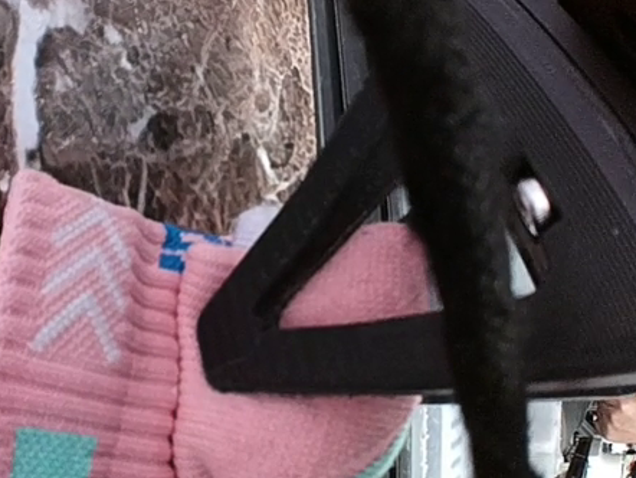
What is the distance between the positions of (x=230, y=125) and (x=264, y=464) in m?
0.088

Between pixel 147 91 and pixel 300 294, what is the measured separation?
0.207ft

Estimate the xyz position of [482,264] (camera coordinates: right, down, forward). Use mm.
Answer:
(16, 2, 46)

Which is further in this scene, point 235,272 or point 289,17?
point 289,17

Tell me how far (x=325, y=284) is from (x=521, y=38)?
4.5 centimetres

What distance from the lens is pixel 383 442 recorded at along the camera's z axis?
76 mm

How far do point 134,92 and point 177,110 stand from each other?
13 mm

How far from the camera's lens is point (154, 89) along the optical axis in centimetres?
10.8

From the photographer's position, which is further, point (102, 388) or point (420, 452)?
point (420, 452)

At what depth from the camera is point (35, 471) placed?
6.3 centimetres

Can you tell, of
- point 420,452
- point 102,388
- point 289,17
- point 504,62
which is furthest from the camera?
point 420,452

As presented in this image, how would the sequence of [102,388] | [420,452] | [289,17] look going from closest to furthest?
1. [102,388]
2. [289,17]
3. [420,452]

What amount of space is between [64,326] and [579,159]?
77 millimetres

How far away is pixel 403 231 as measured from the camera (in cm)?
7.2

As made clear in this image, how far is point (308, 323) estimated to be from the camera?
75 millimetres

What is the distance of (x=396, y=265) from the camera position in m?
0.070

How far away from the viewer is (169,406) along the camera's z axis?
85 millimetres

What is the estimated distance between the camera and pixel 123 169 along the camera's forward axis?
9.9 cm

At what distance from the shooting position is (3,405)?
61 millimetres

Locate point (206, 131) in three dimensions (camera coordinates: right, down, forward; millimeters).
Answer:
(-28, -27, 121)

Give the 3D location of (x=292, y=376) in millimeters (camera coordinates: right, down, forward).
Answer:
(-4, 20, 70)

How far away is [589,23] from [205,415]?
3.28 inches
